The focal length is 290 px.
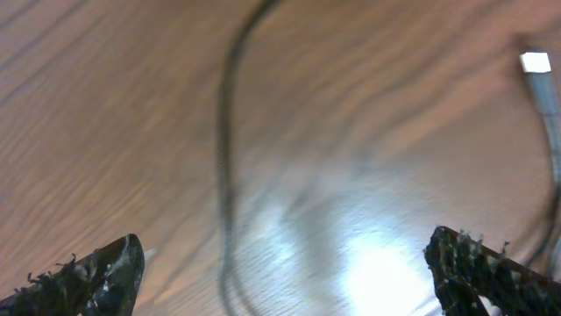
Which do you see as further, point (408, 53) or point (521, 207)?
point (521, 207)

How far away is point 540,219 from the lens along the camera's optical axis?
0.679 ft

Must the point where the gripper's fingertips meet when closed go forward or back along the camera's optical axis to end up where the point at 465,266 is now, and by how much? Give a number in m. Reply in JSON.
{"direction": "back", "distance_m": 0.020}

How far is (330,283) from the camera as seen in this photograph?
0.236 metres

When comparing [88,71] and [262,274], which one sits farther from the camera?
[262,274]

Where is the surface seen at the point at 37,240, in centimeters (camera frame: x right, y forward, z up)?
(-20.7, 24.2, -7.2)

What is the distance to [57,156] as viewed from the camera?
8.54 inches

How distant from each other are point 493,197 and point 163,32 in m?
0.258

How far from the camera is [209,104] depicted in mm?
197

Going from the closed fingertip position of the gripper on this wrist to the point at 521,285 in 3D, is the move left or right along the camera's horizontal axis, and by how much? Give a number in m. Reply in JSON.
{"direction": "right", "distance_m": 0.052}

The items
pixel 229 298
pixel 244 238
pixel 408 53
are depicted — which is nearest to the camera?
pixel 408 53

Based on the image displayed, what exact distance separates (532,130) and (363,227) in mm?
131

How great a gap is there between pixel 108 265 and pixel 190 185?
0.143 meters

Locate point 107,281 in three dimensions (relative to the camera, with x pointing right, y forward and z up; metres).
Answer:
(-0.046, 0.076, -0.033)

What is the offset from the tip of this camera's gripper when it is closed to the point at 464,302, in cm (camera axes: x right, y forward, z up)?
(5.4, -1.4, -0.7)

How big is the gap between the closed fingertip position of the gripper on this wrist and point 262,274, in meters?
0.157

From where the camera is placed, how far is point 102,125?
0.678 ft

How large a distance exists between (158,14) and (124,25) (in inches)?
0.95

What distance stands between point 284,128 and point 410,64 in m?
0.091

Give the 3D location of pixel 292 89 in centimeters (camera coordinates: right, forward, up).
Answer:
(1.0, 19.0, 4.5)

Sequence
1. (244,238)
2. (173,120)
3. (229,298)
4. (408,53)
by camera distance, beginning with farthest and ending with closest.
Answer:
(229,298), (244,238), (173,120), (408,53)

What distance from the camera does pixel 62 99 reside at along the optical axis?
203 mm

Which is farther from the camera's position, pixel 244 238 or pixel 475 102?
pixel 244 238

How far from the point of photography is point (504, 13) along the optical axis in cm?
16.9

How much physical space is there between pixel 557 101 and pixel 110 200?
325 mm

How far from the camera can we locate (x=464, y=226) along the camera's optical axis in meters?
0.212

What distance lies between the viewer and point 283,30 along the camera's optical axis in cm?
17.9
